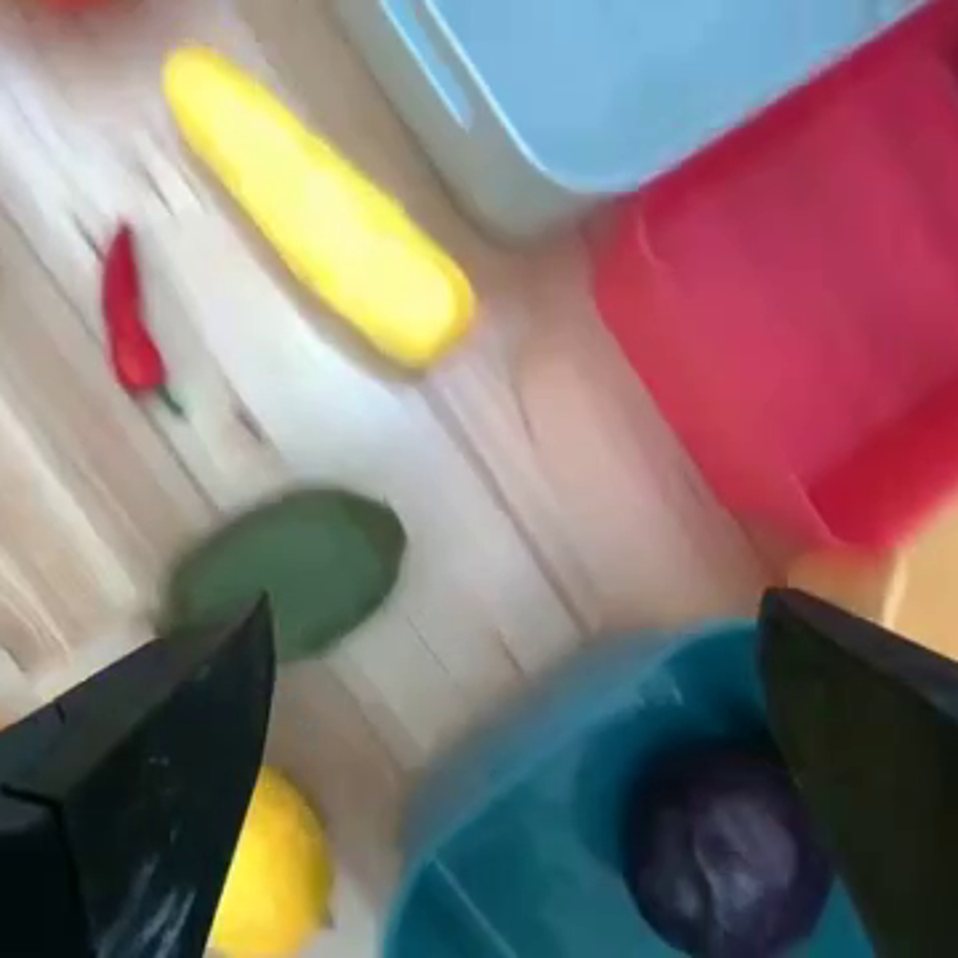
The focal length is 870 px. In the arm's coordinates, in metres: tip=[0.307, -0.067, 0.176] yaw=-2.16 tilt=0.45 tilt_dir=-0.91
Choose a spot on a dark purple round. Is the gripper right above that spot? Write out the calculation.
Dark purple round: pixel (725, 850)
Spot straight below the gripper: (400, 579)
Offset right in the image ≈ 0.096 m
Offset up in the image ≈ -0.080 m
Image right, in the arm's axes = (cos(yaw), sin(yaw)) = (cos(-2.16), sin(-2.16)) = (-0.556, -0.831)
Image up, in the arm's axes = (-sin(yaw), cos(yaw)) = (0.831, -0.556)
Move = offset right × image right + offset up × image up = 0.096 × (-0.556, -0.831) + (-0.080) × (0.831, -0.556) = (-0.120, -0.035) m
New position = tip + move = (0.307, -0.067) + (-0.120, -0.035) = (0.187, -0.102) m
Distance to move = √((-0.120)² + (-0.035)²) = 0.125 m
Lined up (within 0.02 m)? 0.125 ≥ 0.02, so no
